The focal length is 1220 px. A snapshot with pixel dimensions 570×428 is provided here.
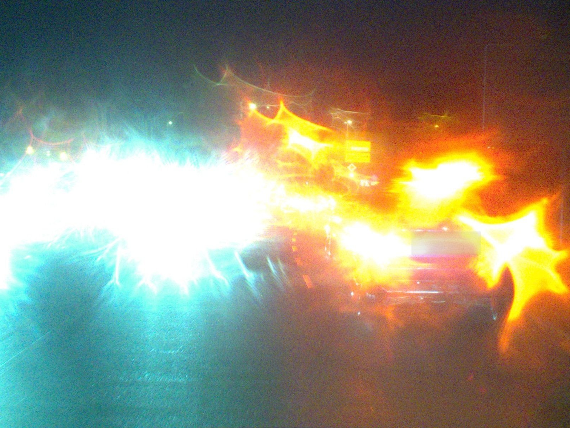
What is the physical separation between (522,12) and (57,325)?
20343mm

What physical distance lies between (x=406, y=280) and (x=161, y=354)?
290 centimetres

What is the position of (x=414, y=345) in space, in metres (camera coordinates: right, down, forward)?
(1.35, 1.35, 12.66)

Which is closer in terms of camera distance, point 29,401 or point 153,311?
point 29,401

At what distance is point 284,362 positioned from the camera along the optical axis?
36.3 feet

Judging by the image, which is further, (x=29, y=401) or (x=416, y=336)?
(x=416, y=336)

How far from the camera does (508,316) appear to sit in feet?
41.7

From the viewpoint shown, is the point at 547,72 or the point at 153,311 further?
the point at 547,72

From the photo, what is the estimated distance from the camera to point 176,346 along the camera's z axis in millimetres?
12125

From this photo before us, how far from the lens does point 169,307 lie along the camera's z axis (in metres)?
15.7

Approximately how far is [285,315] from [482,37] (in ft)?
59.0

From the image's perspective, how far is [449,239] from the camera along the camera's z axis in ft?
42.0

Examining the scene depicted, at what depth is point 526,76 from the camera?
31.2 m

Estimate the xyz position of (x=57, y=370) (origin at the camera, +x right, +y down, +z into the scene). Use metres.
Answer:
(-1.98, 1.35, 10.64)

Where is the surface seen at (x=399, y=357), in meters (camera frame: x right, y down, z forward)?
(1.18, 1.48, 12.67)

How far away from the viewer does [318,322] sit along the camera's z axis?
14594 mm

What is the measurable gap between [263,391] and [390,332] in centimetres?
359

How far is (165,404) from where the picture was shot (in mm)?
8629

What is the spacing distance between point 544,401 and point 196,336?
479cm

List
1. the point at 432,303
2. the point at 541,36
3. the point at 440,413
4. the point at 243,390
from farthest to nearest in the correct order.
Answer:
the point at 541,36, the point at 432,303, the point at 243,390, the point at 440,413

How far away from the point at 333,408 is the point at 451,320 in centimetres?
420

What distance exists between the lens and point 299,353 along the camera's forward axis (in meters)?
11.7

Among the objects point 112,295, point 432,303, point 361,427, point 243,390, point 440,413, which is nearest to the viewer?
point 361,427
